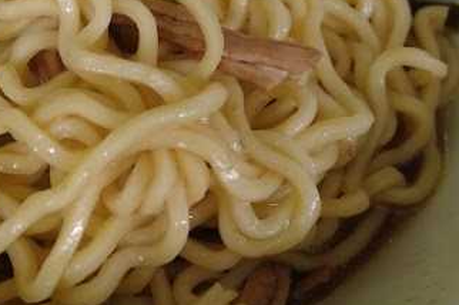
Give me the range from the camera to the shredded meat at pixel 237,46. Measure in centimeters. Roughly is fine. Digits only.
31

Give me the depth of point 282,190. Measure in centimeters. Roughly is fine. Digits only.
31

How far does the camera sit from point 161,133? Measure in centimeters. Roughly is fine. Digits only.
30

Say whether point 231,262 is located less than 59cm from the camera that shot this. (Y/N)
Y.

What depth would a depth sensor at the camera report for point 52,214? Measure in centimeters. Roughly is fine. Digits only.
30

